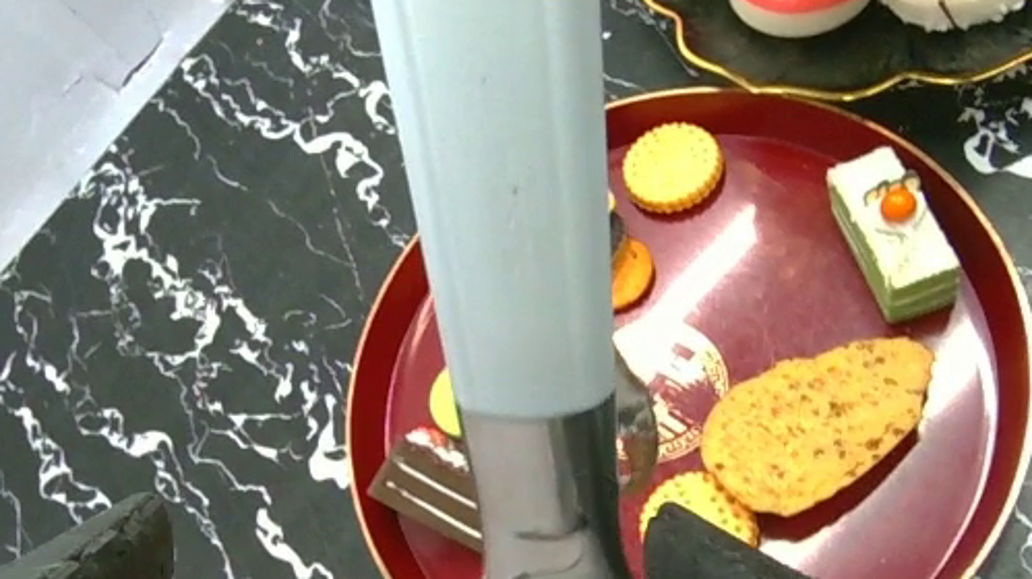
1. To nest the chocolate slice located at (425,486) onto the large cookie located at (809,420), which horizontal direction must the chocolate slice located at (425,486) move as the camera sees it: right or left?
Right
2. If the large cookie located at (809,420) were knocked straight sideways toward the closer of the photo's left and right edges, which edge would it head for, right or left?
Right
